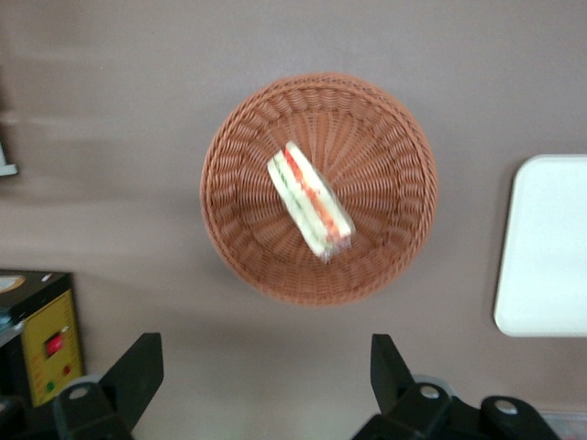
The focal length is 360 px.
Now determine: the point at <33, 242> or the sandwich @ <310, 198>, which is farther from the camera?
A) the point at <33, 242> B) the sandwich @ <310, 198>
A
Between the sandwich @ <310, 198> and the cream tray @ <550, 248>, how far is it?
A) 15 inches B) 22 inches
A
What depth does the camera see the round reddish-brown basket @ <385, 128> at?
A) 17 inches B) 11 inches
A
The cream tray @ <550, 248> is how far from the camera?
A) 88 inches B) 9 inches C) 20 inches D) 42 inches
C
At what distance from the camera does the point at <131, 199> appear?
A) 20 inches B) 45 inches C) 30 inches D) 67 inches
A
